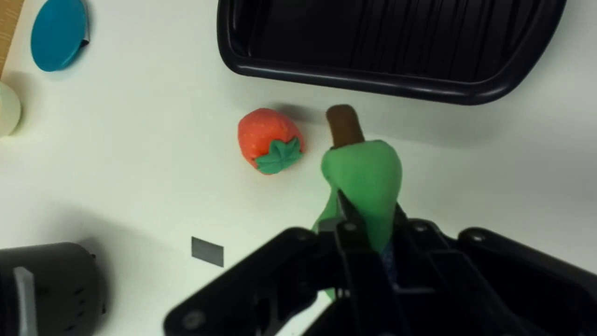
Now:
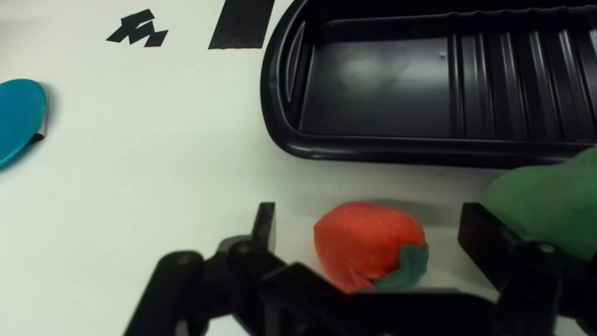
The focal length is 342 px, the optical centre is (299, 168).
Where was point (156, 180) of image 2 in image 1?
[158, 81]
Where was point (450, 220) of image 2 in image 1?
[331, 124]
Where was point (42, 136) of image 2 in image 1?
[87, 41]
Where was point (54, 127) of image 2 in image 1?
[94, 34]
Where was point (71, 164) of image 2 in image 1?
[107, 65]
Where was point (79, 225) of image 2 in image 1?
[117, 108]
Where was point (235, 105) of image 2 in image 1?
[208, 24]
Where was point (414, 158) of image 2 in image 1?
[299, 83]
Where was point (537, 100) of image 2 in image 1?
[418, 33]
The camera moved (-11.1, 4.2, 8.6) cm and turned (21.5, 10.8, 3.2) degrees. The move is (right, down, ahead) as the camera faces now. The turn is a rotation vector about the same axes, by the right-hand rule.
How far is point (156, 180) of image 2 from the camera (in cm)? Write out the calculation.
Same point in image 1: (158, 81)
Lens distortion: small
Corrected for the turn = (158, 81) rotated by (-21.5, -10.8, -3.2) degrees = (77, 220)
Parallax in x = 77 − 156 = -79 px
Pixels from centre = 77 − 299 = -222 px
Depth = (focal length × move right − pixels from centre × move ahead) / parallax = (342 × (-11.1) − (-222) × 8.6) / (-79) = (-3796.2 − (-1909.2)) / (-79) = -1887 / (-79) = 23.9 cm
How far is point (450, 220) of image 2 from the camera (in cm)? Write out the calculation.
Same point in image 1: (331, 124)
Lens distortion: small
Corrected for the turn = (331, 124) rotated by (-21.5, -10.8, -3.2) degrees = (267, 255)
Parallax in x = 267 − 450 = -183 px
Pixels from centre = 267 − 299 = -32 px
Depth = (focal length × move right − pixels from centre × move ahead) / parallax = (342 × (-11.1) − (-32) × 8.6) / (-183) = (-3796.2 − (-275.2)) / (-183) = -3521 / (-183) = 19.2 cm
